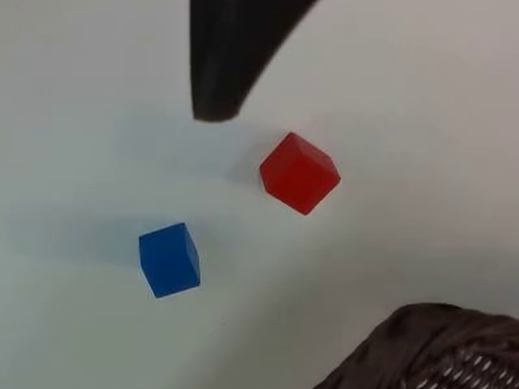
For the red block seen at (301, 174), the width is 3.9 centimeters.
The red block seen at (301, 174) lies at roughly 43.0 centimeters from the camera.
